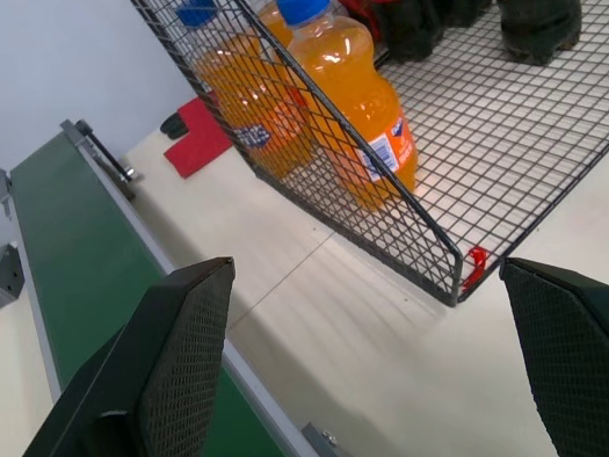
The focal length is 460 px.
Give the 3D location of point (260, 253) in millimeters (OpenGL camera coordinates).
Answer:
(-36, -20, -375)

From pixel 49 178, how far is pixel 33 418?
0.26m

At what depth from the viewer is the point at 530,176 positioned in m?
0.30

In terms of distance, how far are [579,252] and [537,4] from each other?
196 millimetres

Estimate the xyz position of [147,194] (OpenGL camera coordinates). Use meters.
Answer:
(-0.177, 0.039, -0.528)

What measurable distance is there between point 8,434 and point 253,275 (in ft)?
0.79

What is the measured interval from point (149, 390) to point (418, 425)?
20.5cm

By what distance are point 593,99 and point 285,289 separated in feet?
0.86

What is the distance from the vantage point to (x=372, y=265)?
316 mm

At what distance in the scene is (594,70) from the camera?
33.6cm

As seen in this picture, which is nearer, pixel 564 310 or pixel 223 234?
pixel 564 310

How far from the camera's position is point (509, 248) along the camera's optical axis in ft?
0.89

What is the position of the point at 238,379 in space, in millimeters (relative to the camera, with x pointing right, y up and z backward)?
(-30, -70, -211)

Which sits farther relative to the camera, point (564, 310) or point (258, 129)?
point (258, 129)

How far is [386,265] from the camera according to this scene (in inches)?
12.10

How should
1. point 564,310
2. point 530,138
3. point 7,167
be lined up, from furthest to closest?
point 7,167
point 530,138
point 564,310

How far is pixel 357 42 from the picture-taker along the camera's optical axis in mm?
268

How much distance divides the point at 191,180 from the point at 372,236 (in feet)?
0.82

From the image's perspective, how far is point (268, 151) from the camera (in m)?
0.40

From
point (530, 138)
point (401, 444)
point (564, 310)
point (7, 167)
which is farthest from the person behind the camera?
point (7, 167)

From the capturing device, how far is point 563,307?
0.08 metres

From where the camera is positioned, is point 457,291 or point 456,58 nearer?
point 457,291

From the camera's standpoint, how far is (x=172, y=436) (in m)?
0.07
